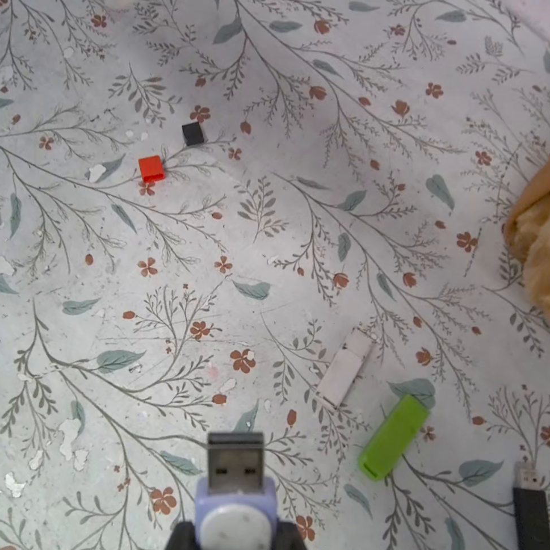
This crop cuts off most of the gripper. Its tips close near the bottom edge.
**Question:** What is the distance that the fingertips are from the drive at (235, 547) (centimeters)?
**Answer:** 1.0 cm

